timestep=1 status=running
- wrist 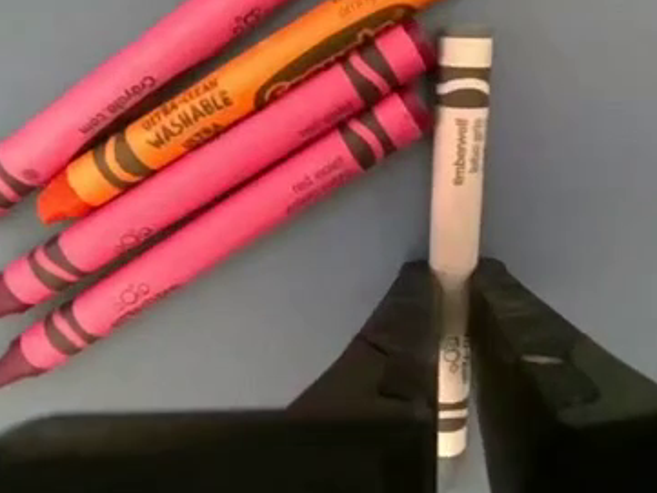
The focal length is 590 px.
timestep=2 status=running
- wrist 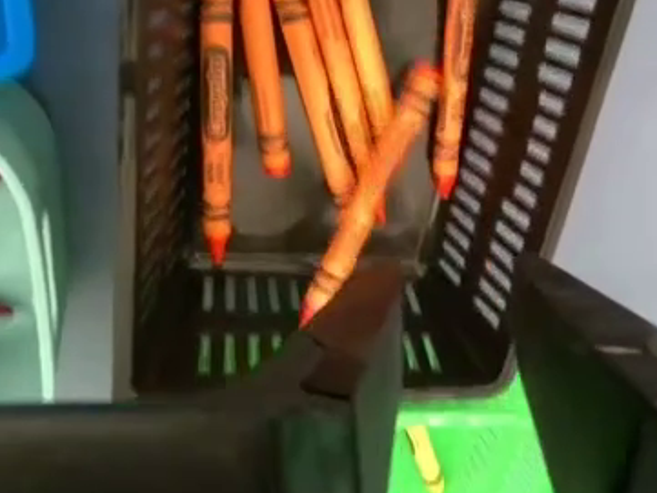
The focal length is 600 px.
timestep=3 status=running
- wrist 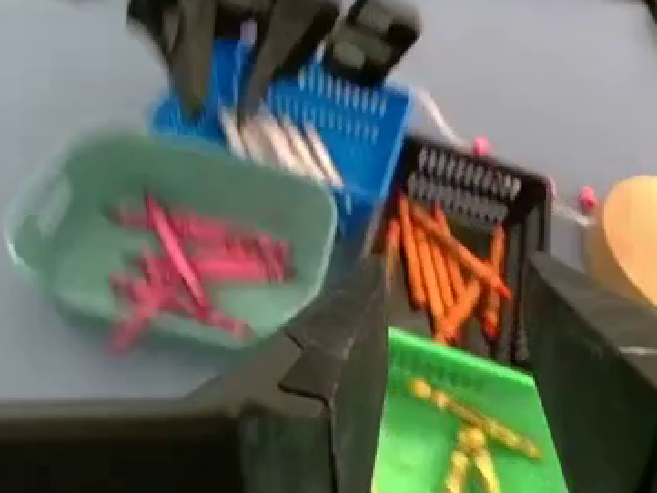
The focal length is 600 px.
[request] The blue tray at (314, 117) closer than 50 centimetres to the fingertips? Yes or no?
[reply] Yes
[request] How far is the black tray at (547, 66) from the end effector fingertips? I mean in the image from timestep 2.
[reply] Roughly 8.1 centimetres
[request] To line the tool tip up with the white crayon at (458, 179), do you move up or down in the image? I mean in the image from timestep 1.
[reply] Up
